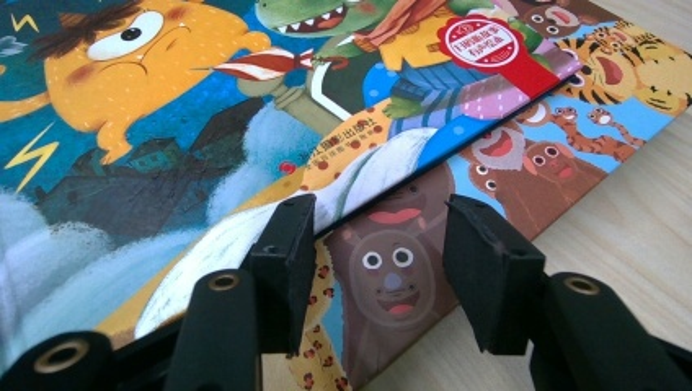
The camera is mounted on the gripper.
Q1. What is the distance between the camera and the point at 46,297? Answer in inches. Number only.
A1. 3.4

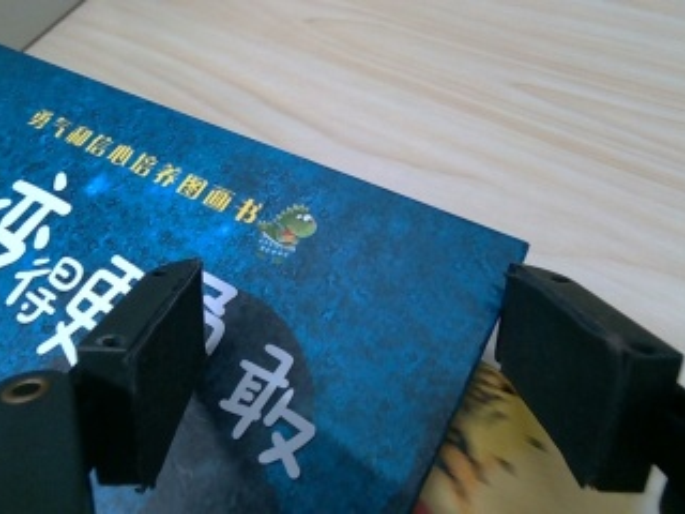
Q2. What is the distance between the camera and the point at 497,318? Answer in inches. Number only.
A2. 3.8

